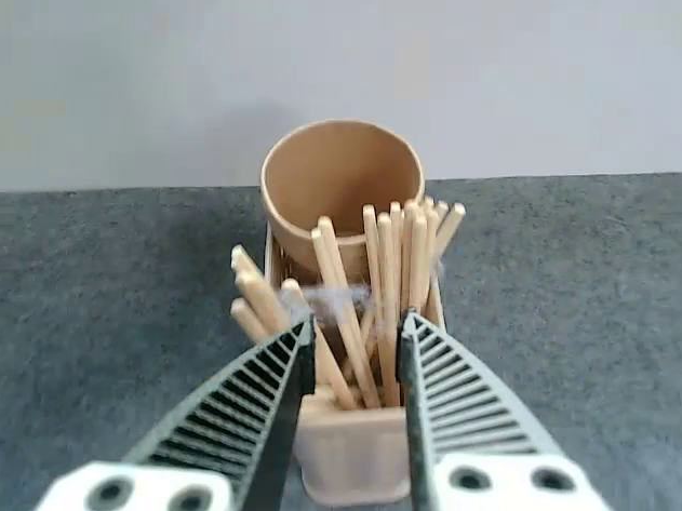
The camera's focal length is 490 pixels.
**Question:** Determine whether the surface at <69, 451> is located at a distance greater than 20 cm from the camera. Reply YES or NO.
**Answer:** YES.

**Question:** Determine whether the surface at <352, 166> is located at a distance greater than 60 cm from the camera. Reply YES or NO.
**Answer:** NO.

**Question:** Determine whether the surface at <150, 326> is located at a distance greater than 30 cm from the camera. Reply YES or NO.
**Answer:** YES.

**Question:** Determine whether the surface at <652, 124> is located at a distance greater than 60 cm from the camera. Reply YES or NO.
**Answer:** NO.

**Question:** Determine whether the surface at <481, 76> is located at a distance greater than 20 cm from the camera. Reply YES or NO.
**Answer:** YES.

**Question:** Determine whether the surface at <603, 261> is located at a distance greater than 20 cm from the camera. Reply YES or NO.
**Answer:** YES.

